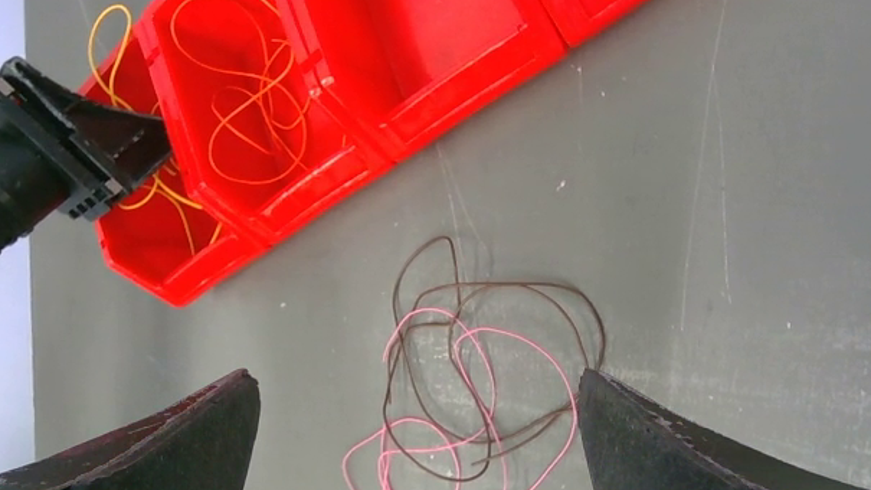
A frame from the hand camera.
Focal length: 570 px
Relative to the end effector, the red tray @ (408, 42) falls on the left.
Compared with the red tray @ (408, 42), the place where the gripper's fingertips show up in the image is lower.
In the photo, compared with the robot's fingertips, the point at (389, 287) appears higher.
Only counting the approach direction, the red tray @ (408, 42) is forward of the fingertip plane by 0.296m.
